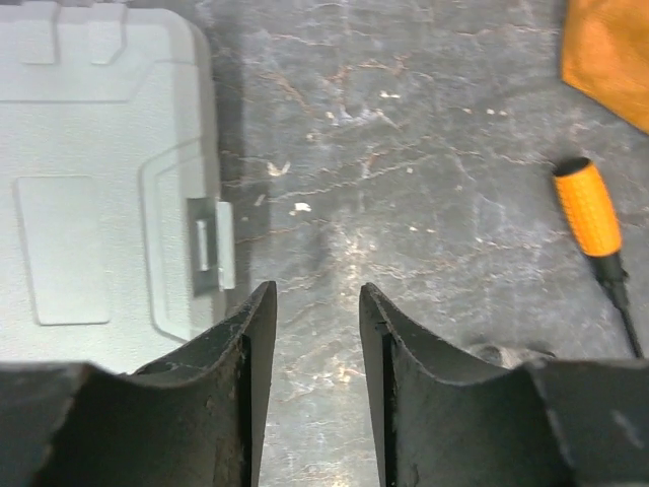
[request] Advance the TCP 0.2m along its approach direction: would it remain short of the orange screwdriver handle near 584,198? (yes/no)
[reply] No.
[request] From the fingertips, how far forward (along the gripper axis) is the case near 118,244 in m?
[reply] 0.026
[request] Give the horizontal offset in the image from the fingertips to the case near 118,244. I need it in m.
[reply] 0.084 to the left
[request] right shift needed to reach the orange screwdriver handle near 584,198? (yes/no)
[reply] Yes.
